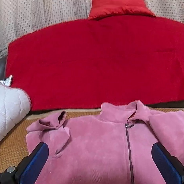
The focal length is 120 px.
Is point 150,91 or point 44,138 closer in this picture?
point 44,138

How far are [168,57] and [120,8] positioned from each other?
41.1 cm

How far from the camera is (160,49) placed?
1.721 feet

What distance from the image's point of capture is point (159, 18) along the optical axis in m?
0.552

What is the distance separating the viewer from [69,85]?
1.786ft

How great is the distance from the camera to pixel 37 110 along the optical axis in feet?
1.732

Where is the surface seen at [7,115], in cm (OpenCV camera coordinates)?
(-33.7, 7.8, 39.1)

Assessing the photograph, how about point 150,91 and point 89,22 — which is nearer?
point 150,91

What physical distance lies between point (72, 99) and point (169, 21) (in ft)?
2.400

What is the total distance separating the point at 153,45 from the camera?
532mm

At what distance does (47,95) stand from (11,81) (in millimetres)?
280

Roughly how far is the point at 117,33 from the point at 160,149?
600mm

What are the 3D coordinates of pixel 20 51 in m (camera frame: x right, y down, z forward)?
(-0.449, -0.268, 0.639)

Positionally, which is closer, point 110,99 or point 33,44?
point 110,99

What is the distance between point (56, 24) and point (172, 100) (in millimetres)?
762

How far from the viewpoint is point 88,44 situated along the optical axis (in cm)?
58.3

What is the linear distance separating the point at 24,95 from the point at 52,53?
256mm

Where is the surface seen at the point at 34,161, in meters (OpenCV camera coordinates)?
(-0.049, 0.055, 0.080)

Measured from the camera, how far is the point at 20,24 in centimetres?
74.6

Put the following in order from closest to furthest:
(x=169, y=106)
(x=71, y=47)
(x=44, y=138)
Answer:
(x=44, y=138), (x=169, y=106), (x=71, y=47)

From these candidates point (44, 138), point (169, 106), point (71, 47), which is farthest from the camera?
point (71, 47)

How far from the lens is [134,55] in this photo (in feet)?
1.763

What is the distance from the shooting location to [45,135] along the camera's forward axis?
0.957 feet
